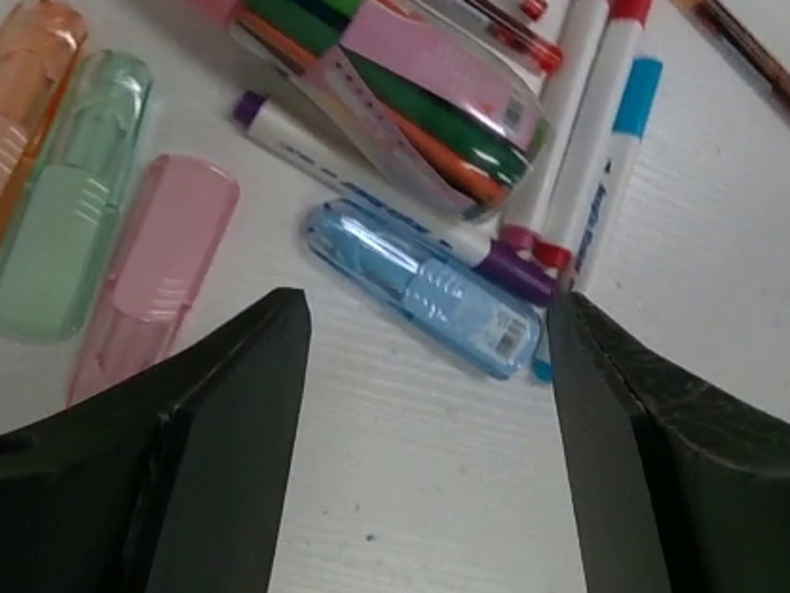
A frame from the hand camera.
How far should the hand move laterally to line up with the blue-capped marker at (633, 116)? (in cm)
About 7.0 centimeters to the right.

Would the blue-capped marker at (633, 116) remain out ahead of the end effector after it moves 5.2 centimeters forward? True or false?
True

